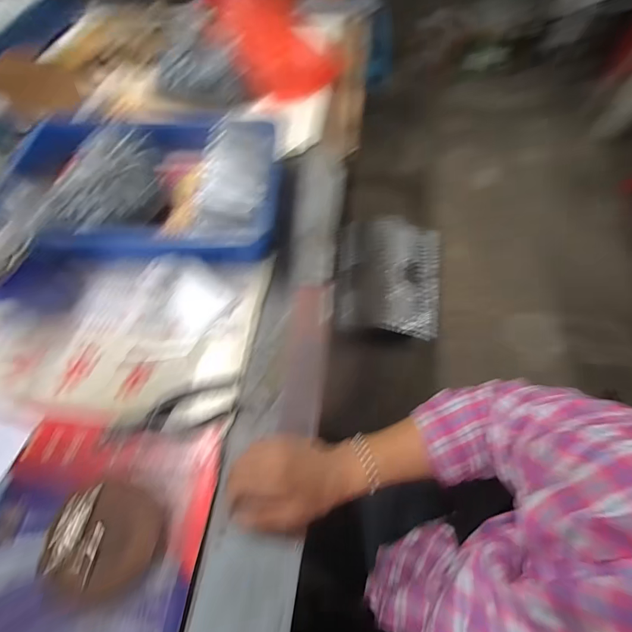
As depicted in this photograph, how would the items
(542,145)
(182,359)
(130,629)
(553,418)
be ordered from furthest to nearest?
(542,145) > (182,359) > (130,629) > (553,418)

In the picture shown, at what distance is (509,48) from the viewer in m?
1.785

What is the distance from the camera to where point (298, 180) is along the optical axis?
608 mm

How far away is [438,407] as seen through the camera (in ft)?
1.226

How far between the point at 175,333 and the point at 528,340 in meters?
1.188

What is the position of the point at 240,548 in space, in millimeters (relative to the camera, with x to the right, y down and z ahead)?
(-77, 236, 346)

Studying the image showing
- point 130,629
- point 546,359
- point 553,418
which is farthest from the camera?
point 546,359

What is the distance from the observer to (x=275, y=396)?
1.423 feet

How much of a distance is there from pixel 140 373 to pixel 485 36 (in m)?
2.392

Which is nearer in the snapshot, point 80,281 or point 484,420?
point 484,420

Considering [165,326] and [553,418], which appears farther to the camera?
[165,326]

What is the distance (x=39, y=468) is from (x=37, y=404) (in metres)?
0.081

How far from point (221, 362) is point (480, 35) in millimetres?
2337

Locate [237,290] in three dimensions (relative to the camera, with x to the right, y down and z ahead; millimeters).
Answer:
(-117, -38, 506)

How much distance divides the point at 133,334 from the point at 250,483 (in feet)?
0.923

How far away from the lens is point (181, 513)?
0.365 m

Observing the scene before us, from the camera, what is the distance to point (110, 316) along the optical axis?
491 mm

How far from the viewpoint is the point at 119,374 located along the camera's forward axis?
17.74 inches

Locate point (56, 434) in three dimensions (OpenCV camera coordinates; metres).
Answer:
(-0.311, 0.142, 0.409)

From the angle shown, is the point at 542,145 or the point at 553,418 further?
the point at 542,145

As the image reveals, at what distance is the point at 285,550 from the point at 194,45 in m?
0.830

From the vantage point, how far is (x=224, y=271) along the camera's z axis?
0.505 m

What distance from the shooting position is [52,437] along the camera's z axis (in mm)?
406
